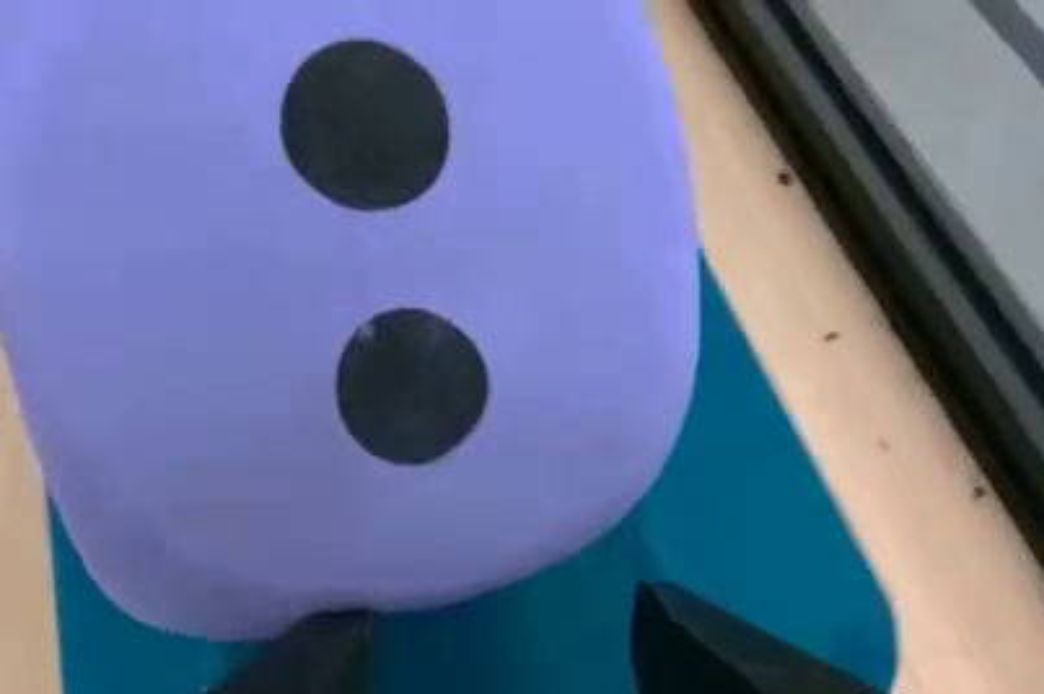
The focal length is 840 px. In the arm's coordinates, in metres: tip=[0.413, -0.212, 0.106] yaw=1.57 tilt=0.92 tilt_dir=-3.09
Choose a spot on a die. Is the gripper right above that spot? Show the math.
Die: at (314, 312)
Where the gripper would land: (498, 612)
Error right in the picture ≈ -0.018 m
Error up in the picture ≈ 0.016 m
Picture right, in the arm's axes = (cos(yaw), sin(yaw)) = (cos(1.57), sin(1.57)) = (0.001, 1.000)
Picture up, in the arm's axes = (-sin(yaw), cos(yaw)) = (-1.000, 0.001)
Move = error right * picture right + error up * picture up = -0.018 * (0.001, 1.000) + 0.016 * (-1.000, 0.001) = (-0.016, -0.018) m
Target = tip + move = (0.413, -0.212) + (-0.016, -0.018) = (0.397, -0.230) m
Distance to move = sqrt((-0.016)^2 + (-0.018)^2) = 0.024 m
Lined up (within 0.02 m)? 0.024 >= 0.02, so no
